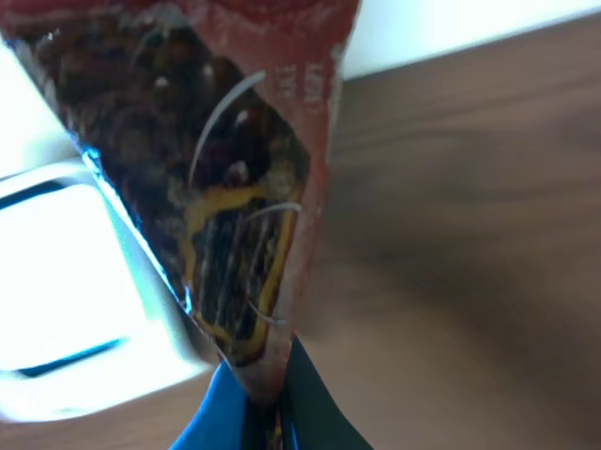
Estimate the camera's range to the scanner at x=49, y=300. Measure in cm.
17 cm

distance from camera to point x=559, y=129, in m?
0.28 m

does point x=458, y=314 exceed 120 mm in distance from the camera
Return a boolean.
true

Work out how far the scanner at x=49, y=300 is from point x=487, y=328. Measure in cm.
23 cm

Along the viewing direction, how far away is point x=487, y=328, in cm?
25 cm

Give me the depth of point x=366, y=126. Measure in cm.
28 cm

